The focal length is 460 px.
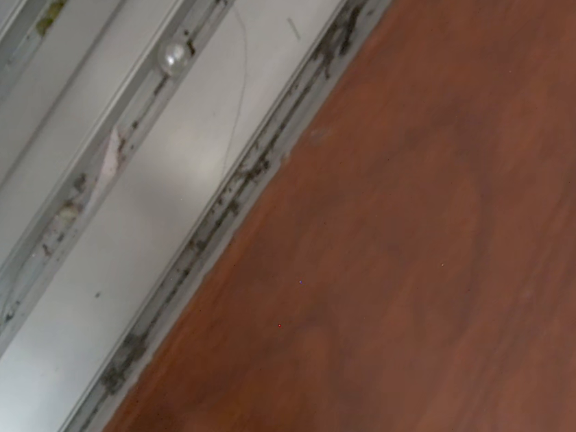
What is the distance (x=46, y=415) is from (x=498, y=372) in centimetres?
10.3

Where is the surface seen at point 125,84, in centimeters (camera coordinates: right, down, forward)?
(-3.8, -2.8, 10.9)

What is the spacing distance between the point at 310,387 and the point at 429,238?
41mm

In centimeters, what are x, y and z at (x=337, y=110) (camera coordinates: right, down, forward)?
(1.0, -2.0, 10.1)

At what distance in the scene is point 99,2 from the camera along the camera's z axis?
0.376 ft

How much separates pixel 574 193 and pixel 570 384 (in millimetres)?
42

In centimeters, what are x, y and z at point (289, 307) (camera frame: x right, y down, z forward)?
(0.0, 1.9, 9.7)

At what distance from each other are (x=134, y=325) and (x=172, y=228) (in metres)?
0.022

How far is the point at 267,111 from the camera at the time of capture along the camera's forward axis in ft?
0.348

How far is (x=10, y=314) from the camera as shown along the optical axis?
100mm

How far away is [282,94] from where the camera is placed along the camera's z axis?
0.107m

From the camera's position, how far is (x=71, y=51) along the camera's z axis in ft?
0.373

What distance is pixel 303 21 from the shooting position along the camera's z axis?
0.109 metres

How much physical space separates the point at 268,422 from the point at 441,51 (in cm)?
8.4

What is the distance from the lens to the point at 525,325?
109 mm

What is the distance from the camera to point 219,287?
0.310 ft

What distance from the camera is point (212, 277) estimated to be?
0.311 feet
